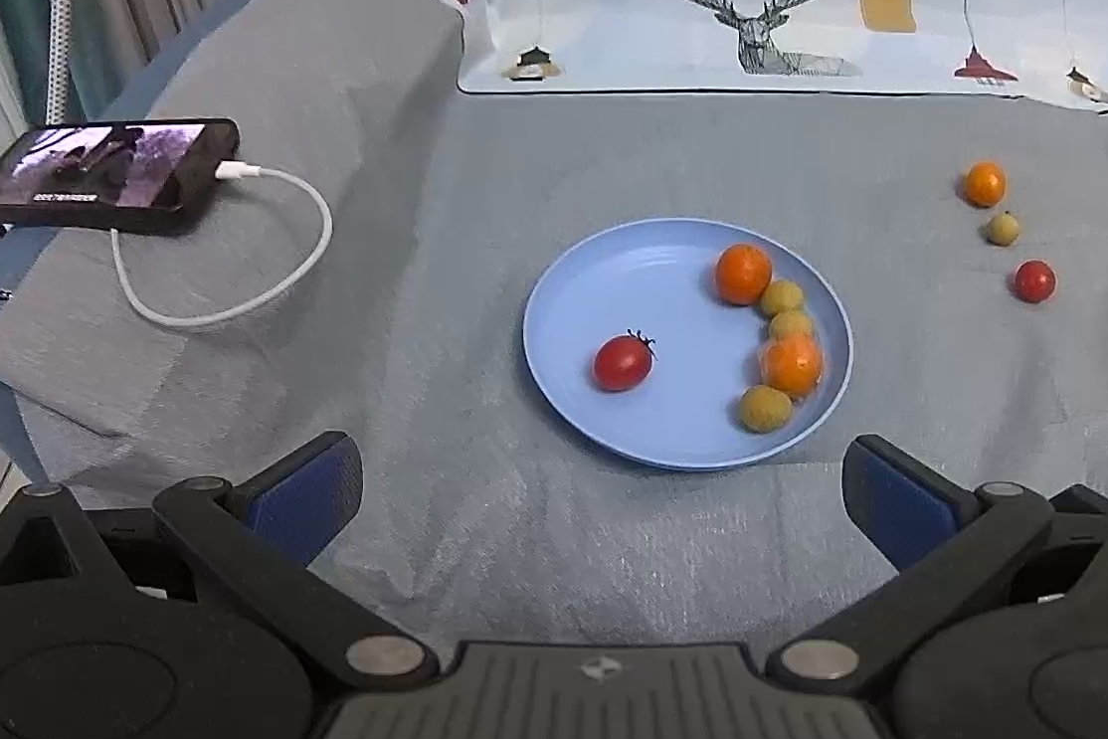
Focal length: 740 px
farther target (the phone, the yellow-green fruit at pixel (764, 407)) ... the yellow-green fruit
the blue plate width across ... 19.4 centimeters
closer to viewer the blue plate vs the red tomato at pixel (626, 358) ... the red tomato
